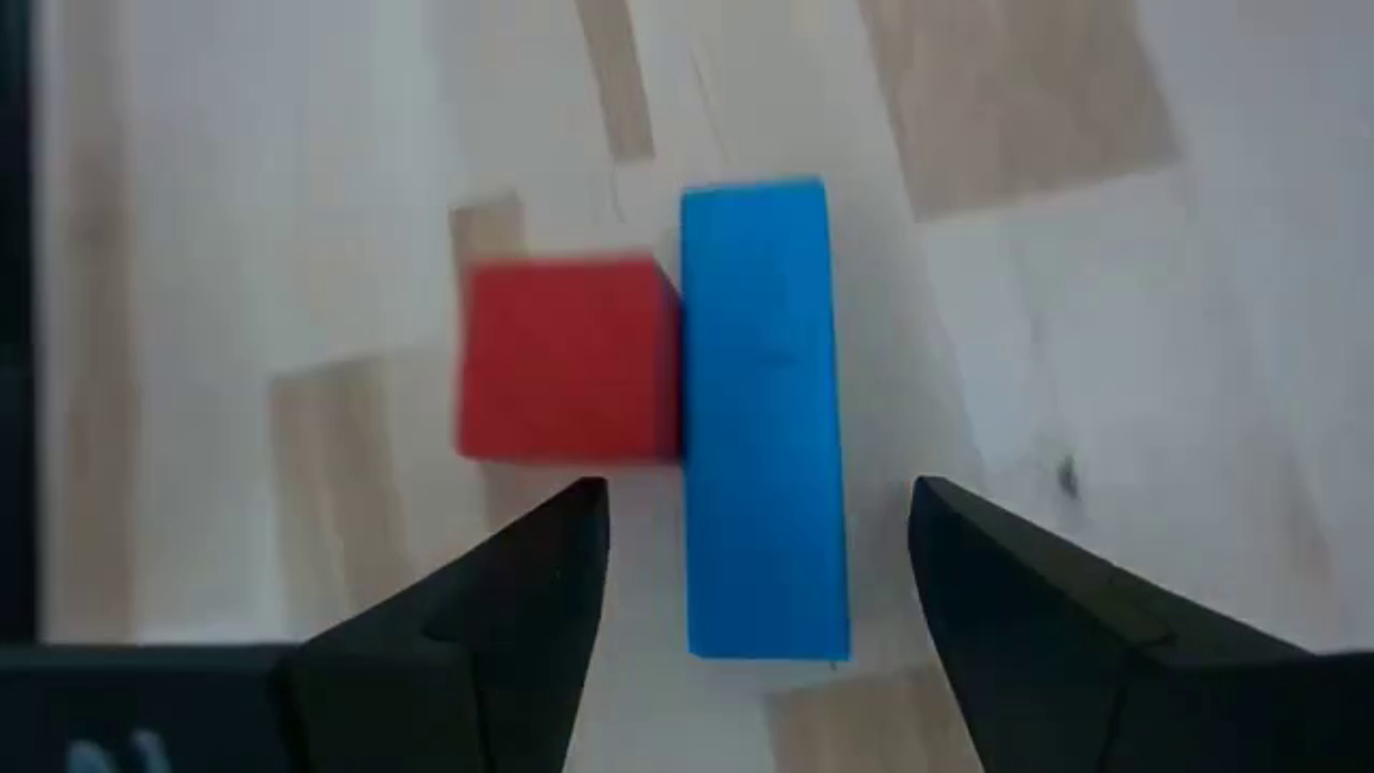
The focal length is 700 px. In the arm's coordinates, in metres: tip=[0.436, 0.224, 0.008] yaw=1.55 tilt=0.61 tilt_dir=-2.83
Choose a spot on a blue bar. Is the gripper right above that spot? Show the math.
Blue bar: pixel (756, 421)
Where the gripper would land: (768, 510)
Gap right in the image: about 0.000 m
Gap up in the image: about 0.013 m
Image right, in the arm's axes = (cos(yaw), sin(yaw)) = (cos(1.55), sin(1.55)) = (0.021, 1.000)
Image up, in the arm's axes = (-sin(yaw), cos(yaw)) = (-1.000, 0.021)
Move = gap right * image right + gap up * image up = 0.000 * (0.021, 1.000) + 0.013 * (-1.000, 0.021) = (-0.013, 0.000) m
Target = tip + move = (0.436, 0.224) + (-0.013, 0.000) = (0.423, 0.224) m
Length of the move = sqrt((-0.013)^2 + 0.000^2) = 0.013 m
Lined up (within 0.02 m)? 0.013 < 0.02, so yes
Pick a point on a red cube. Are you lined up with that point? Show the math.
Red cube: pixel (567, 359)
Where the gripper would land: (768, 510)
Gap right in the image: about -0.025 m
Gap up in the image: about 0.020 m
Image right, in the arm's axes = (cos(yaw), sin(yaw)) = (cos(1.55), sin(1.55)) = (0.021, 1.000)
Image up, in the arm's axes = (-sin(yaw), cos(yaw)) = (-1.000, 0.021)
Move = gap right * image right + gap up * image up = -0.025 * (0.021, 1.000) + 0.020 * (-1.000, 0.021) = (-0.021, -0.025) m
Target = tip + move = (0.436, 0.224) + (-0.021, -0.025) = (0.415, 0.199) m
Length of the move = sqrt((-0.021)^2 + (-0.025)^2) = 0.033 m
Lined up (within 0.02 m)? 0.033 >= 0.02, so no
